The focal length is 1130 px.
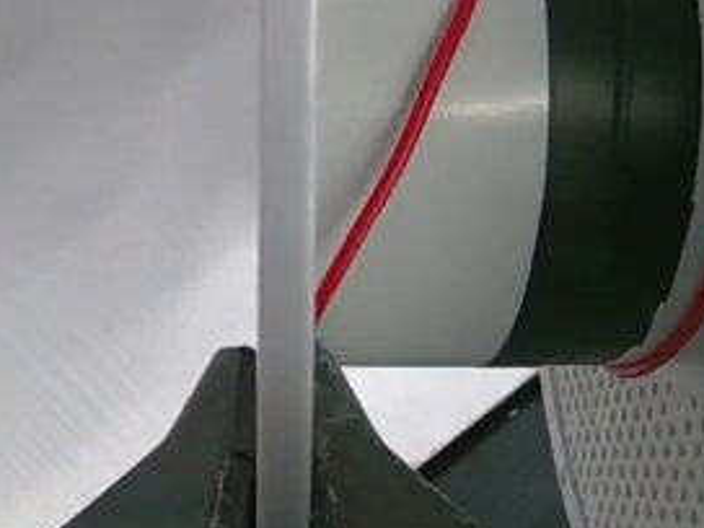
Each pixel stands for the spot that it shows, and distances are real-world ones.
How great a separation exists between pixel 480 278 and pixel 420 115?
0.94 inches

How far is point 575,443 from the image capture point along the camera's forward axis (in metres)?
0.205

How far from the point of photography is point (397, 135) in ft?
0.440

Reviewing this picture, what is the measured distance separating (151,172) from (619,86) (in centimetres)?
21.7

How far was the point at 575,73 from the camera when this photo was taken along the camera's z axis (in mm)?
135

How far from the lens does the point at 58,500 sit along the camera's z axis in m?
0.348

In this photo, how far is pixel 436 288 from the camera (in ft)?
0.471

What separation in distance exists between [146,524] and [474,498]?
317 millimetres

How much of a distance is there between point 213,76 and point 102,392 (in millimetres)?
103

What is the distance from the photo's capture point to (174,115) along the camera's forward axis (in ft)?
1.080

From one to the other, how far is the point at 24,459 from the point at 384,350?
223 mm

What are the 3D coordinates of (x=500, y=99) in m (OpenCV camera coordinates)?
(0.017, -0.019, 0.135)

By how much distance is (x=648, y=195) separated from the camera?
0.140 metres

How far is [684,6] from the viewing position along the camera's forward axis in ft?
0.450

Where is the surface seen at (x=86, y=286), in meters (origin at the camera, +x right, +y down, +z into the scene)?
(-0.081, 0.007, 0.334)

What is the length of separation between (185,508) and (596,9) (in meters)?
0.080

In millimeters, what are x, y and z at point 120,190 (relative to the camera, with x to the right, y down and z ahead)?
(-70, -21, 330)

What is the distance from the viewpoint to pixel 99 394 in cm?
34.3
